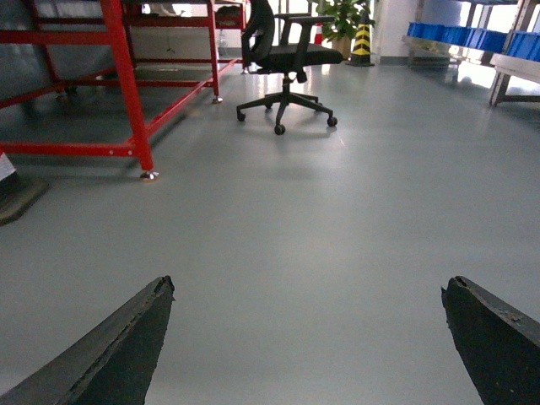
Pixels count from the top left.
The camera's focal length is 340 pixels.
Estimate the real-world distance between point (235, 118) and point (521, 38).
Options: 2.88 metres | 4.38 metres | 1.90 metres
1.90 metres
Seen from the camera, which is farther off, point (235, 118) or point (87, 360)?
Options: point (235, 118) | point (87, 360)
point (235, 118)
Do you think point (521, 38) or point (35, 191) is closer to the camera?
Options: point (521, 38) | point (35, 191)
point (35, 191)
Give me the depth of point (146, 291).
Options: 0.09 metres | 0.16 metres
0.09 metres
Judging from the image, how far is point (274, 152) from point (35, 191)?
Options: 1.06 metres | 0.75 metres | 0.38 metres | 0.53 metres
1.06 metres
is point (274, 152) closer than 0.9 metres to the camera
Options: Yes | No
No
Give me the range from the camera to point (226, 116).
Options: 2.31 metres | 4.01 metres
2.31 metres
